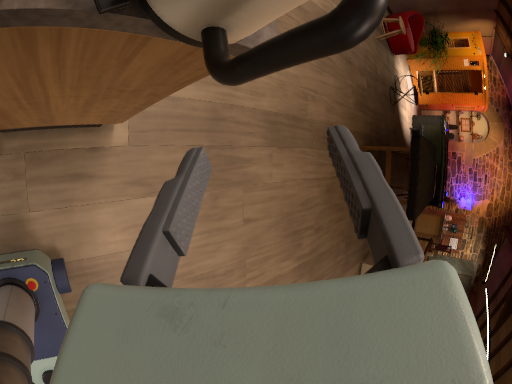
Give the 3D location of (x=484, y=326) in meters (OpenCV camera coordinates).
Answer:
(4.454, 2.622, 2.801)

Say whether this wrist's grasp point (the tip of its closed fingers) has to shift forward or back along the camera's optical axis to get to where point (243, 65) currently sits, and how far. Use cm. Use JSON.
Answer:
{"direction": "forward", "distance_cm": 2.0}

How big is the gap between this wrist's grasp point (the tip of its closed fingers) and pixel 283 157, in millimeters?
1562

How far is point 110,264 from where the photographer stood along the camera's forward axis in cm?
95.0

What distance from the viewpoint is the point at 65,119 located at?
0.595m

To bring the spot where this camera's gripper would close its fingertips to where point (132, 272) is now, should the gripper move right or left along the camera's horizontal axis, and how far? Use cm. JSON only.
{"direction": "left", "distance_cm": 4.5}

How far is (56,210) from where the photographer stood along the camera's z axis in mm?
768

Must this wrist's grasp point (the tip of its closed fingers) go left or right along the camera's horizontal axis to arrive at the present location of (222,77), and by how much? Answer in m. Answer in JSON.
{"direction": "left", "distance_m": 0.031}

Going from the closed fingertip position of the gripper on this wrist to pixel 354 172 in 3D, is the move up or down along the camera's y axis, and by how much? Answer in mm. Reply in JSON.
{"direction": "down", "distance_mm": 19}

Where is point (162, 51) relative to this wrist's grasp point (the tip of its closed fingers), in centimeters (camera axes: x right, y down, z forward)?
(-12.3, -15.0, 12.7)

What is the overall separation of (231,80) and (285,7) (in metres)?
0.083

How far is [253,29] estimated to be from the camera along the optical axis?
0.663 ft

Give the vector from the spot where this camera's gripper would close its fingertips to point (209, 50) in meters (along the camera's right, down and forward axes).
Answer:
(-0.044, -0.091, 0.047)

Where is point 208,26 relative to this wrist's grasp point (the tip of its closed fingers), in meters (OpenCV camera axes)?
(-0.047, -0.118, 0.047)

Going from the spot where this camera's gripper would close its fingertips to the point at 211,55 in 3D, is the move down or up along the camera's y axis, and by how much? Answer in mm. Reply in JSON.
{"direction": "up", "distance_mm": 85}

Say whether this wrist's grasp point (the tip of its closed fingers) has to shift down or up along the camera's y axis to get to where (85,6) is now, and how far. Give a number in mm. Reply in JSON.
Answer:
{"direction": "up", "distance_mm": 135}

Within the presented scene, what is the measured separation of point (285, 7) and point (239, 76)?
80mm

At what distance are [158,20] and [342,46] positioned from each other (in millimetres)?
170

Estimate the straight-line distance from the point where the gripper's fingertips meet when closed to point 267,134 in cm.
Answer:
144.9

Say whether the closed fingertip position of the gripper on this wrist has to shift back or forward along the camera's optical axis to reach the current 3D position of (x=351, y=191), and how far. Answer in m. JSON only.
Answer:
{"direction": "back", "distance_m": 0.047}
